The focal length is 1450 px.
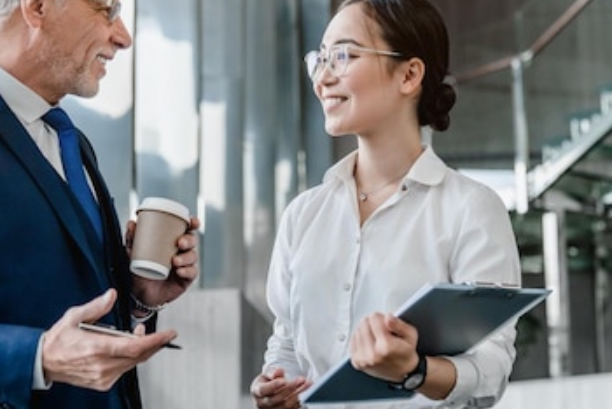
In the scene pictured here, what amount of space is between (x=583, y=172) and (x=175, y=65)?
3.73 metres

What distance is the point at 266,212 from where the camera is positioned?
5718 millimetres

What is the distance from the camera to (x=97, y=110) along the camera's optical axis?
137 inches

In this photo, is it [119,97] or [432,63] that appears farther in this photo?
[119,97]

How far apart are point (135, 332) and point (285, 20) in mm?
5037

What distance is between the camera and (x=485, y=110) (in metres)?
7.61

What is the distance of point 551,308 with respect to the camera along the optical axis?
717cm

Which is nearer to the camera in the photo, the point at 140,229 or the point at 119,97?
the point at 140,229

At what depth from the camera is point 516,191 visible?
7335mm

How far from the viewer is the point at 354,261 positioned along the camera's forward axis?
1737 millimetres

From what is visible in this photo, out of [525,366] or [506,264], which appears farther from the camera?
[525,366]

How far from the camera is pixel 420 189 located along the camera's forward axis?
1.76m

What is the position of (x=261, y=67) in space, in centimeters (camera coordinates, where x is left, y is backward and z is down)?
(18, -574, -54)

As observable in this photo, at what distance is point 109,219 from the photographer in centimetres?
168

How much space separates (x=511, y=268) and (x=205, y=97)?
11.3 feet

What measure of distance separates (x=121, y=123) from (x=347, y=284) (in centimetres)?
186

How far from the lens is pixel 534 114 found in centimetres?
750

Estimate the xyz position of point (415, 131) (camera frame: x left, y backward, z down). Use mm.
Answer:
(-137, -1823, -91)

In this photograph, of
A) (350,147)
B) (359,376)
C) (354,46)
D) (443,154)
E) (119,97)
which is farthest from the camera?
(443,154)

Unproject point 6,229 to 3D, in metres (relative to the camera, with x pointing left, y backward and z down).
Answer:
(0.31, -1.50, 0.03)

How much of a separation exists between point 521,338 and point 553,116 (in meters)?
1.17

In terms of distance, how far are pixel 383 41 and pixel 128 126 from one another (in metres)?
1.81

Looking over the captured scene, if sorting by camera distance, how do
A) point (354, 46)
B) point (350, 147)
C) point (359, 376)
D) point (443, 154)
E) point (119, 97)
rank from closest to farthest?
1. point (359, 376)
2. point (354, 46)
3. point (119, 97)
4. point (350, 147)
5. point (443, 154)
